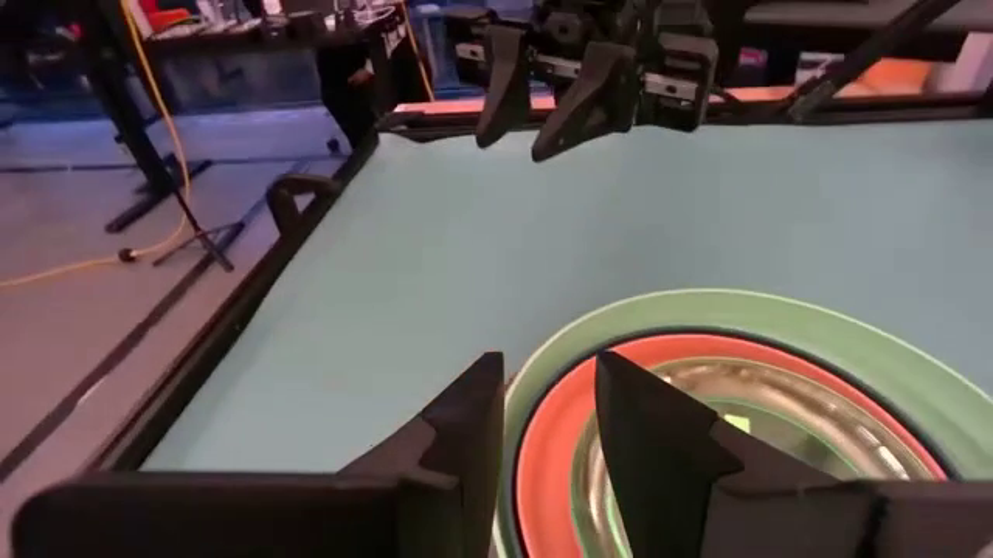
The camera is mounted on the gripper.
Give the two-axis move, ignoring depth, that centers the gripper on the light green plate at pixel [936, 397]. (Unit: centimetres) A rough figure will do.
22 cm to the right, 9 cm down
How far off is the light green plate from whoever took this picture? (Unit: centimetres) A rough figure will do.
About 26 cm
